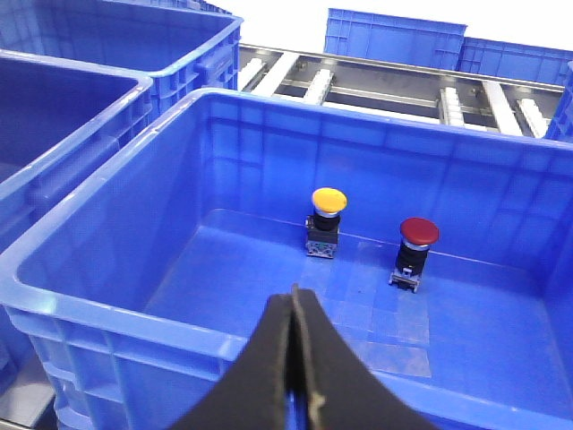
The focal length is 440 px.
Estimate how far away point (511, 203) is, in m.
0.449
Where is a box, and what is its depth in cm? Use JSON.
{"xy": [140, 286], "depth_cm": 39.7}
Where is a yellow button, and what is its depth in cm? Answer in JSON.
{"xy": [329, 201], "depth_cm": 45.3}
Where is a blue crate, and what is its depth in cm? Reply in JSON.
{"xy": [397, 39], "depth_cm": 112.4}
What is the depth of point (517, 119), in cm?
90.8
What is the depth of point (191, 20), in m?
0.718
